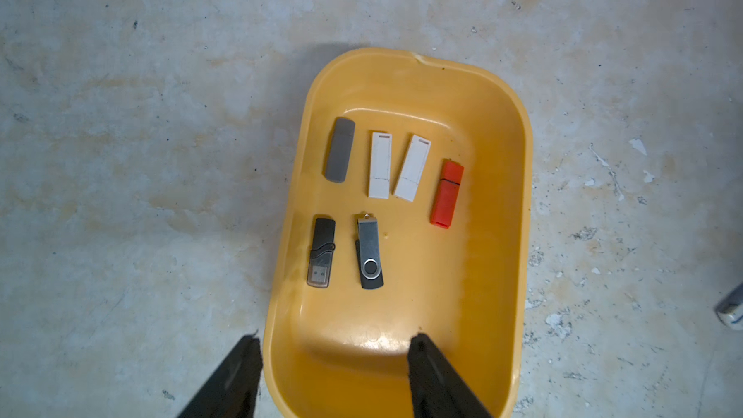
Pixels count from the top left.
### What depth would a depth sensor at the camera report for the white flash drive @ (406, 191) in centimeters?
24.9

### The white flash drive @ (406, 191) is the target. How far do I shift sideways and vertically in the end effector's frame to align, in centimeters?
5.8 to the right, then 2.5 down

